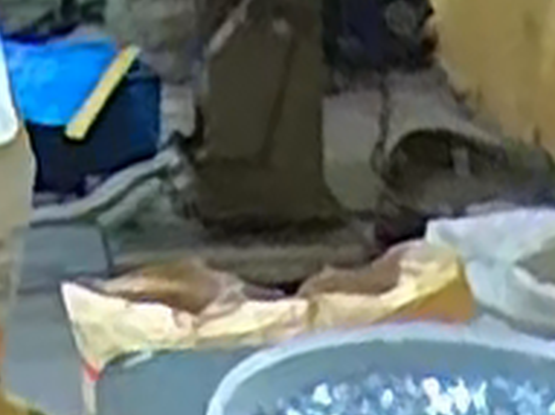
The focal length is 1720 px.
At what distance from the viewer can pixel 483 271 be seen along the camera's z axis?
2.424 metres

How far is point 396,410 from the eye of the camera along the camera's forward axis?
56.7 cm

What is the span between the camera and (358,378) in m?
0.586

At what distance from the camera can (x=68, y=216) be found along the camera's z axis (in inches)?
116.20

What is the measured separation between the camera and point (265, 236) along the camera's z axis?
2995mm

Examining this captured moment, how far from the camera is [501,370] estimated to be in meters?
0.605

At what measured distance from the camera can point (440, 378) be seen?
58.7cm
